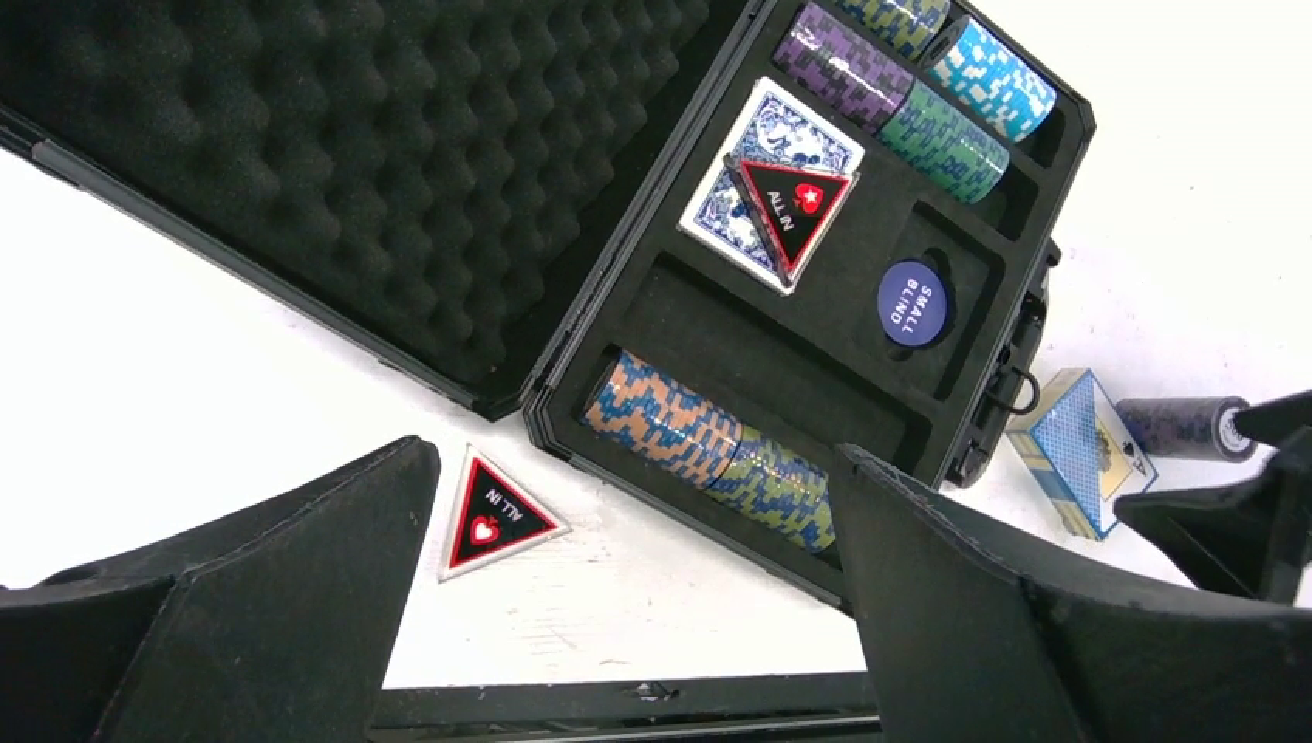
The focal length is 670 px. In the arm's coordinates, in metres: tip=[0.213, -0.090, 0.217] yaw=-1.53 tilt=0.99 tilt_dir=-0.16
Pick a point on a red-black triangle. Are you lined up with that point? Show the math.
Red-black triangle: at (498, 522)
Going straight down, the gripper lands at: (541, 443)
Offset right in the picture: about -0.016 m
Offset up in the picture: about -0.040 m
Picture right, in the arm's axes = (cos(yaw), sin(yaw)) = (cos(-1.53), sin(-1.53)) = (0.041, -0.999)
Picture up, in the arm's axes = (-sin(yaw), cos(yaw)) = (0.999, 0.041)
Move = offset right * picture right + offset up * picture up = -0.016 * (0.041, -0.999) + (-0.040) * (0.999, 0.041) = (-0.041, 0.014) m
Goal = tip + move = (0.213, -0.090) + (-0.041, 0.014) = (0.172, -0.076) m
Distance to move = sqrt((-0.041)^2 + 0.014^2) = 0.043 m
Lined up (within 0.02 m)? 0.043 >= 0.02, so no
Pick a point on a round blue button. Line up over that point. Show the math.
Round blue button: at (913, 297)
Going straight down, the gripper lands at: (541, 443)
Offset right in the picture: about 0.208 m
Offset up in the picture: about 0.082 m
Picture right, in the arm's axes = (cos(yaw), sin(yaw)) = (cos(-1.53), sin(-1.53)) = (0.041, -0.999)
Picture up, in the arm's axes = (-sin(yaw), cos(yaw)) = (0.999, 0.041)
Move = offset right * picture right + offset up * picture up = 0.208 * (0.041, -0.999) + 0.082 * (0.999, 0.041) = (0.090, -0.204) m
Goal = tip + move = (0.213, -0.090) + (0.090, -0.204) = (0.303, -0.294) m
Distance to move = sqrt(0.090^2 + (-0.204)^2) = 0.223 m
Lined up already (within 0.02 m)? 0.223 >= 0.02, so no
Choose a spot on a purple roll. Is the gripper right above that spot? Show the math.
Purple roll: at (826, 58)
Going straight down, the gripper lands at: (541, 443)
Offset right in the picture: about 0.134 m
Offset up in the picture: about 0.193 m
Picture right, in the arm's axes = (cos(yaw), sin(yaw)) = (cos(-1.53), sin(-1.53)) = (0.041, -0.999)
Picture up, in the arm's axes = (-sin(yaw), cos(yaw)) = (0.999, 0.041)
Move = offset right * picture right + offset up * picture up = 0.134 * (0.041, -0.999) + 0.193 * (0.999, 0.041) = (0.198, -0.126) m
Goal = tip + move = (0.213, -0.090) + (0.198, -0.126) = (0.411, -0.216) m
Distance to move = sqrt(0.198^2 + (-0.126)^2) = 0.235 m
Lined up (within 0.02 m)? 0.235 >= 0.02, so no
